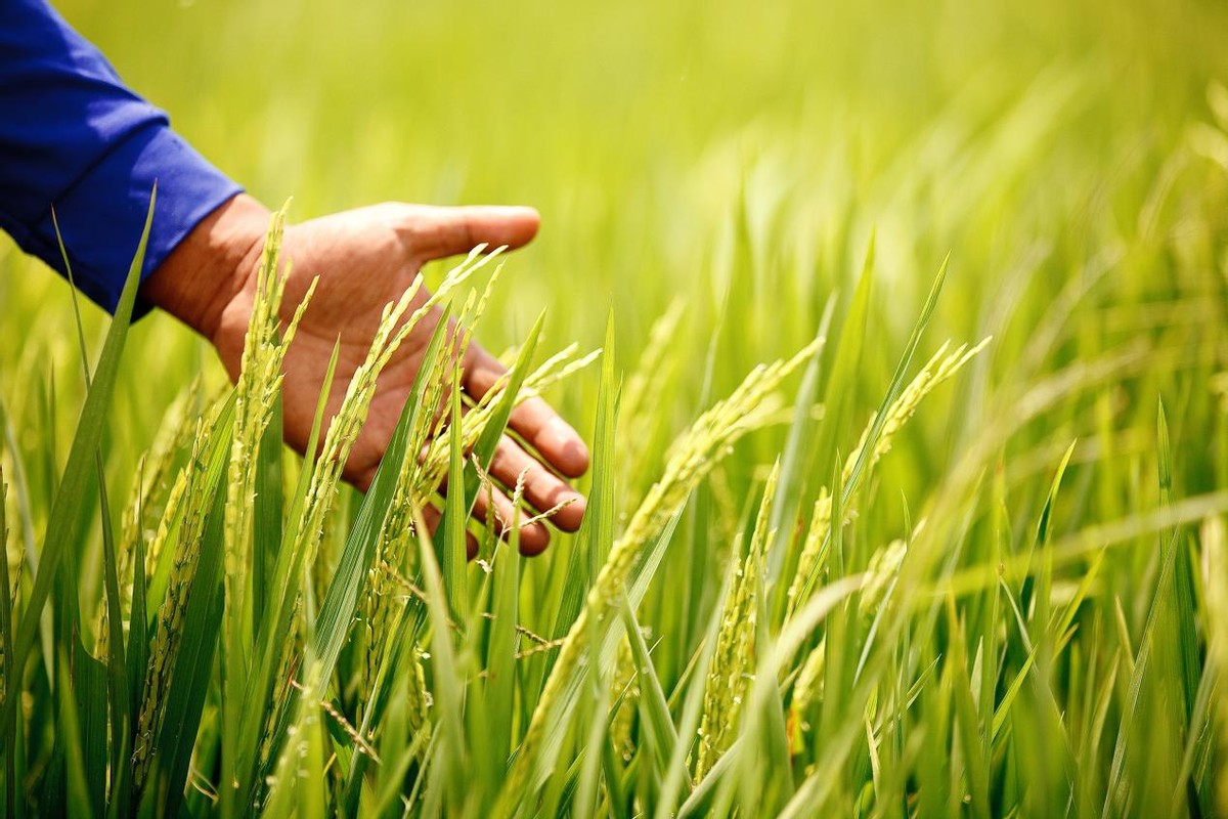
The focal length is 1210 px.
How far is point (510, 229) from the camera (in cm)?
73.5
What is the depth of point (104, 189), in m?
0.736
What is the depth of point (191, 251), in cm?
73.6
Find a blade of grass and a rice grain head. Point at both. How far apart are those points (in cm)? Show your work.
Blade of grass: at (80, 466), depth ≈ 51.3 cm
Rice grain head: at (649, 528), depth ≈ 46.6 cm
Gap in the image plane ≈ 24.0 cm
Depth gap = 51.3 − 46.6 = 4.7 cm
Straight-line distance = √(gap in the image plane² + depth gap²) = √(24.0² + 4.7²) = 24.5 cm
